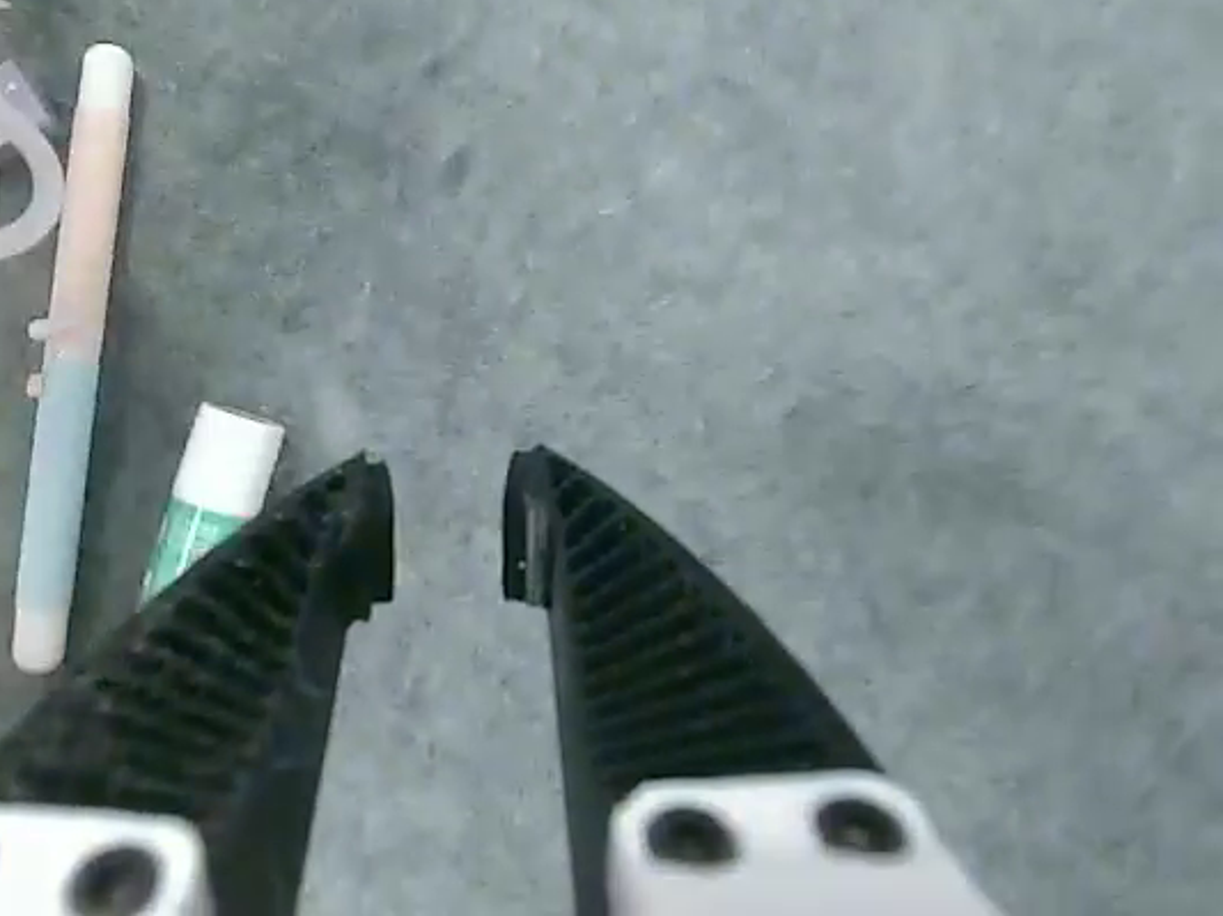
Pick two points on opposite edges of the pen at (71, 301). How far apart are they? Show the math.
Actual size ≈ 14.1 cm
Edge pixels: (26, 668), (104, 44)
Apparent size = √((104 − 26)² + (668 − 44)²) = 629 px
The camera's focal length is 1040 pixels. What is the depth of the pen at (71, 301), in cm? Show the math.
Distance from the camera = focal length × actual size / apparent size = 1040 × 14.1 / 629 = 23.3 cm
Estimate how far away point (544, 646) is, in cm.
24.4
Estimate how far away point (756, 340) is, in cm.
24.9
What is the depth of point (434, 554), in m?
0.243
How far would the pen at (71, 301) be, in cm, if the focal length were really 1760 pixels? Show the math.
Distance from the camera = focal length × actual size / apparent size = 1760 × 14.1 / 629 = 39.5 cm
